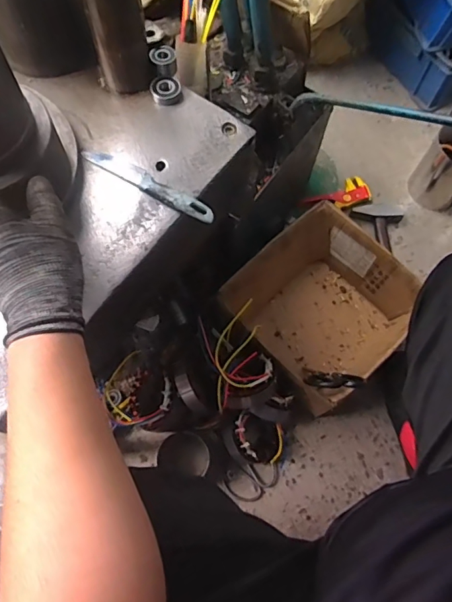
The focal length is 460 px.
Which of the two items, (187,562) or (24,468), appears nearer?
(24,468)

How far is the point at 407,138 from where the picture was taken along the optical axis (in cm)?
117.9

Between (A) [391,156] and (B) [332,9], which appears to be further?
(A) [391,156]

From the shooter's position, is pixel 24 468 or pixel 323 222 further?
pixel 323 222

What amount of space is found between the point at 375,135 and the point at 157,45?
2.407 feet

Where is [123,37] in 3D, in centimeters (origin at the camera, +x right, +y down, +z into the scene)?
(-12.0, -30.9, 54.4)

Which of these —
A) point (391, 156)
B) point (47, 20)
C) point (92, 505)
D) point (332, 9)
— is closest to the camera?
point (92, 505)

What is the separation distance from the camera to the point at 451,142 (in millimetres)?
1053

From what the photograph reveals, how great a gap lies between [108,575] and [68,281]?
215 millimetres

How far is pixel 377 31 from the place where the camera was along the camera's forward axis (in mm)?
1224

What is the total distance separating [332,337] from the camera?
96.6 centimetres

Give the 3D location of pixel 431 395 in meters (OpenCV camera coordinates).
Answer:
(0.227, 0.105, 0.513)

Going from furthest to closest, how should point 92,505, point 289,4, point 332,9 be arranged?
point 332,9, point 289,4, point 92,505

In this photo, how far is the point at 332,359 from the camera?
945 millimetres

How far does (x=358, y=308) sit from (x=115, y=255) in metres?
0.623

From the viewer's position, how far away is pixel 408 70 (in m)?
1.210

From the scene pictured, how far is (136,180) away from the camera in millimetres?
554

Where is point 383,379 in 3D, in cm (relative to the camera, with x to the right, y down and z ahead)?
(31.3, 15.7, 92.1)

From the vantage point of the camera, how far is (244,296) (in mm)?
853

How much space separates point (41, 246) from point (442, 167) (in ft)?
3.119

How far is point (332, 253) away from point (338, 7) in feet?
1.760

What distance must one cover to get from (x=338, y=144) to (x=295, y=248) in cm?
37.3

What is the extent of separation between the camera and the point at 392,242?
1063mm
